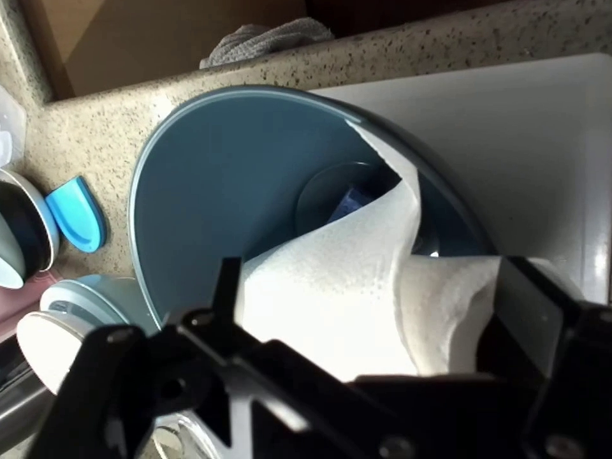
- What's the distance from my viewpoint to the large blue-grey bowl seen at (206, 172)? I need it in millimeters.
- 348 mm.
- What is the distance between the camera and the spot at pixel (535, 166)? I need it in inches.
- 12.2 in.
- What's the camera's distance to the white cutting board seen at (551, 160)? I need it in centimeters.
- 30.3 cm.
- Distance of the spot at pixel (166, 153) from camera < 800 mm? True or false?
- True.
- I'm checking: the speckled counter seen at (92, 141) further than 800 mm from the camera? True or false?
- False.
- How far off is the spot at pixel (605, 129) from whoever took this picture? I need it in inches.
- 11.0 in.
